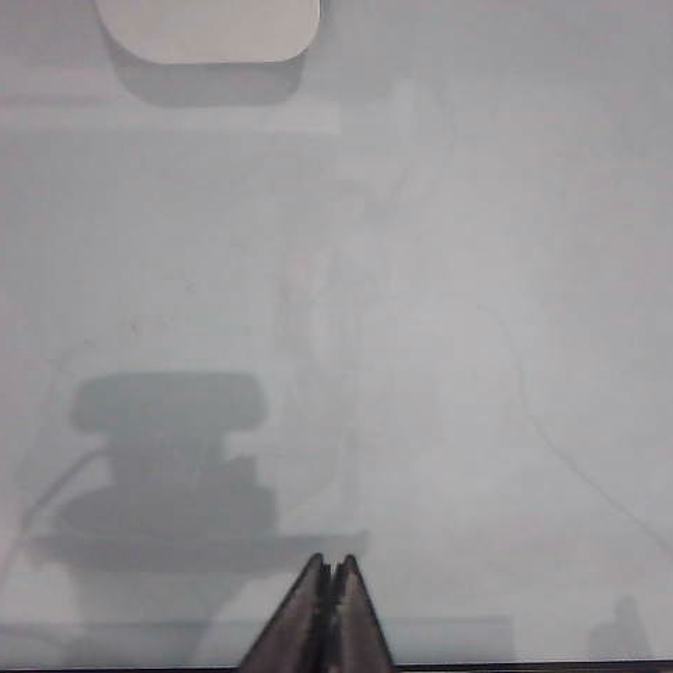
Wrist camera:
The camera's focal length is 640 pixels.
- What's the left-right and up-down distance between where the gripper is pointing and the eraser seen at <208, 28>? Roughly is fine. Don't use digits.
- Left five centimetres, then up six centimetres.
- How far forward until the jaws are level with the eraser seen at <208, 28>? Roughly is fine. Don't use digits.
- Fourteen centimetres.
